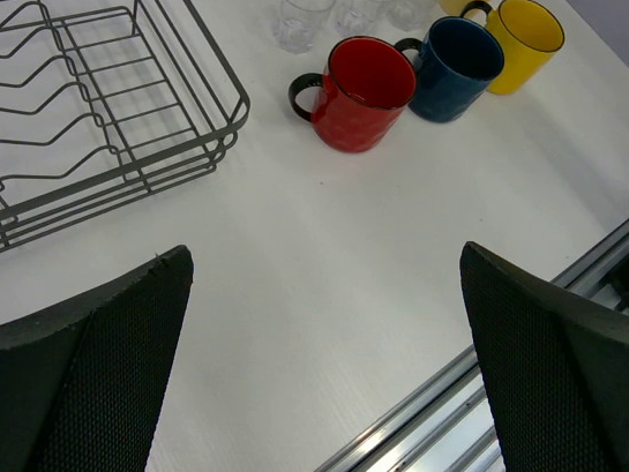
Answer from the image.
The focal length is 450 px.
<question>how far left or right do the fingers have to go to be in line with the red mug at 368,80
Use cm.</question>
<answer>Probably 4.6 cm to the right.</answer>
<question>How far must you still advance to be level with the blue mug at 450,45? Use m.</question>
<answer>Around 0.380 m forward.</answer>
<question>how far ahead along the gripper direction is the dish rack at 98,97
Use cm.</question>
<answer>Close to 26.1 cm.</answer>
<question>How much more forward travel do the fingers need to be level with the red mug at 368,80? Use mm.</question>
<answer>Roughly 319 mm ahead of the tips.</answer>
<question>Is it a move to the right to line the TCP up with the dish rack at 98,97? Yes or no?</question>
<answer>No</answer>
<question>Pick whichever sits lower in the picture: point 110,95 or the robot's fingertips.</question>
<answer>The robot's fingertips are lower in the picture.</answer>
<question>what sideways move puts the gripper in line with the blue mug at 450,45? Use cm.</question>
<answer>Roughly 14.3 cm to the right for the blue mug at 450,45.</answer>
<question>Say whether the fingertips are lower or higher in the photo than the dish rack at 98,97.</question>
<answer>In the photo, the fingertips appear lower than the dish rack at 98,97.</answer>
